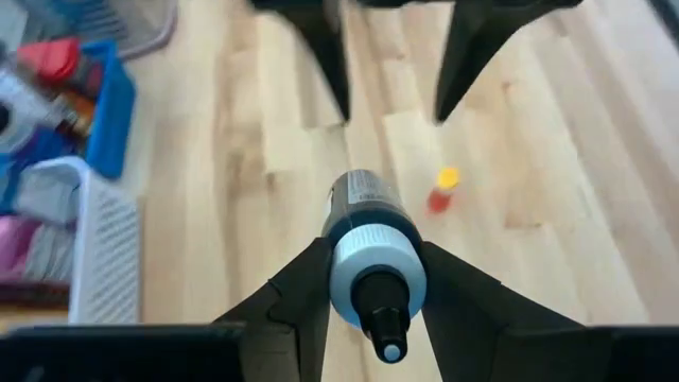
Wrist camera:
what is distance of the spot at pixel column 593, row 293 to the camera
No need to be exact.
287mm.
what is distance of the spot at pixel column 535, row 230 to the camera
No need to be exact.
310mm.
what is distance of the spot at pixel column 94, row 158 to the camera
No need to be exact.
331mm.
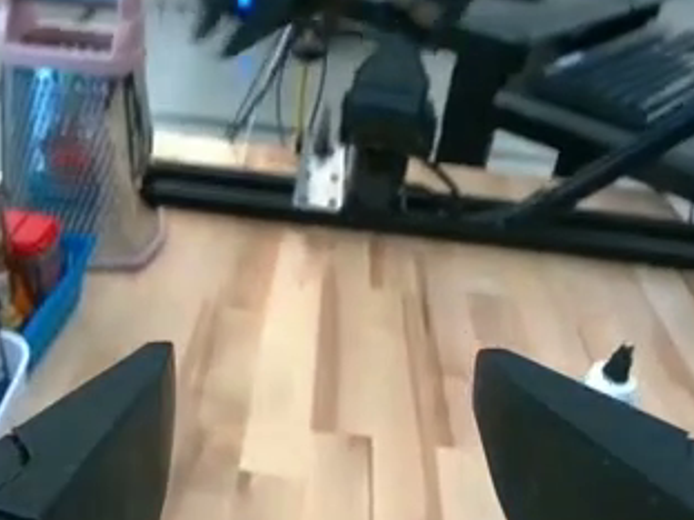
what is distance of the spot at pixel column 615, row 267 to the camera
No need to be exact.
746mm.
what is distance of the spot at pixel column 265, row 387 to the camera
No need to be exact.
531mm.
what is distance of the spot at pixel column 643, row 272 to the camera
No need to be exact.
745mm.
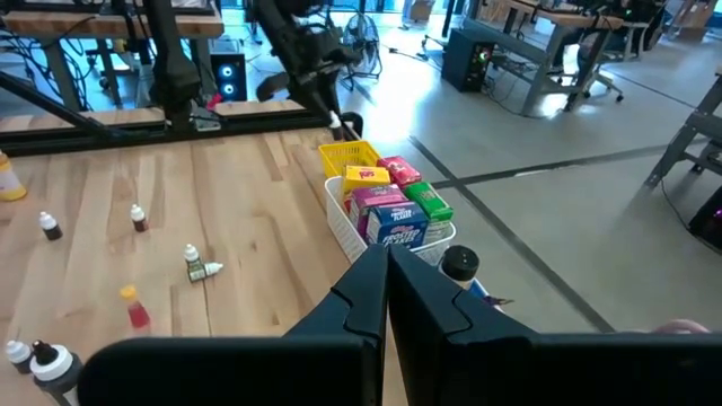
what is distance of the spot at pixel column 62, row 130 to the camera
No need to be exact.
759mm.
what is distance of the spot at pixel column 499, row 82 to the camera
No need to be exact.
3578mm.
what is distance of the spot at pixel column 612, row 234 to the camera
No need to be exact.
2085mm.
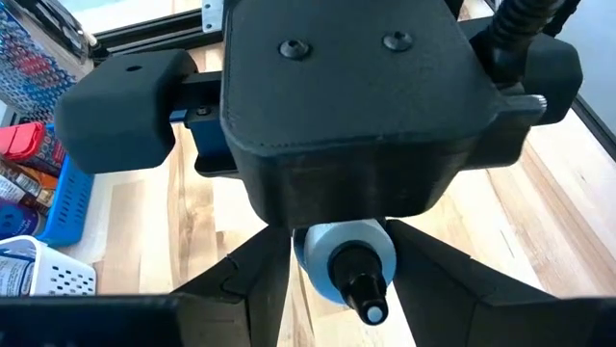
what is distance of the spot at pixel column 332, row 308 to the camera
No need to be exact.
302mm.
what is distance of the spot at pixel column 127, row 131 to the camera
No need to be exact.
99mm.
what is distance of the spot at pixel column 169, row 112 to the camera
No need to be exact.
107mm.
